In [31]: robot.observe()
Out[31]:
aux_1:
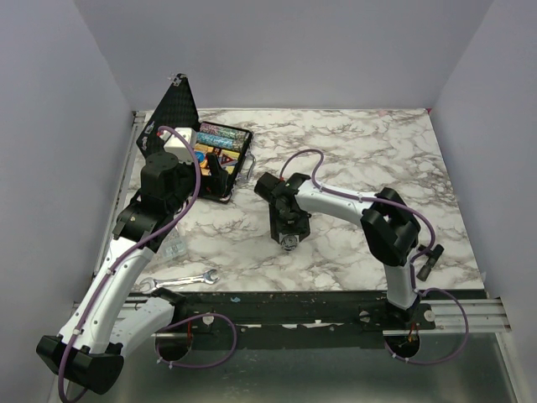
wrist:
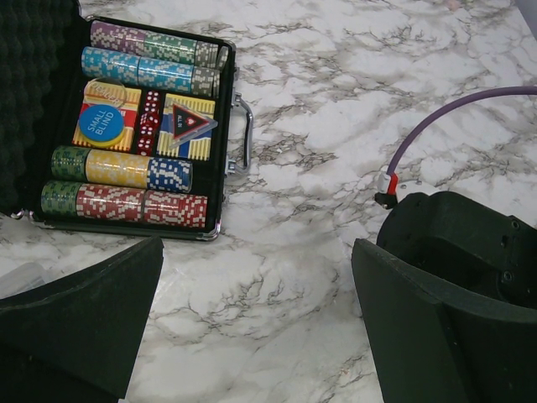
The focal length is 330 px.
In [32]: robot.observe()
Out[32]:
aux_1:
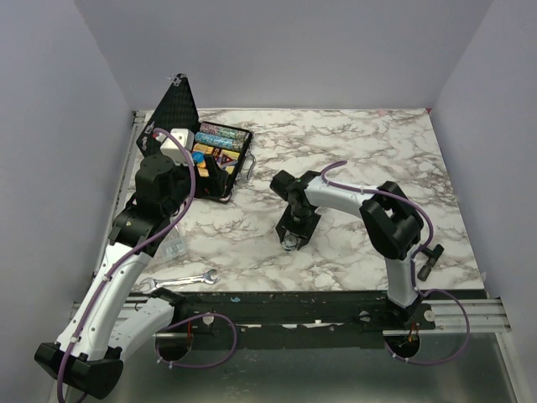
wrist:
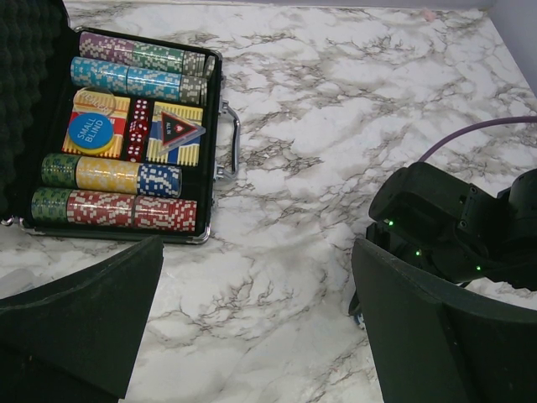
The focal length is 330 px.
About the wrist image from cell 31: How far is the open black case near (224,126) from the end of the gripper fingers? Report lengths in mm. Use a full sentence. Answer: From the fingertips, the distance to the open black case near (224,126) comes to 323 mm.
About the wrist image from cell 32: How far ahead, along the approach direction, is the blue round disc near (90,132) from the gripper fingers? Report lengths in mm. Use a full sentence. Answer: Ignoring sideways offset, the blue round disc near (90,132) is ahead of the fingertips along the gripper's axis by 245 mm.
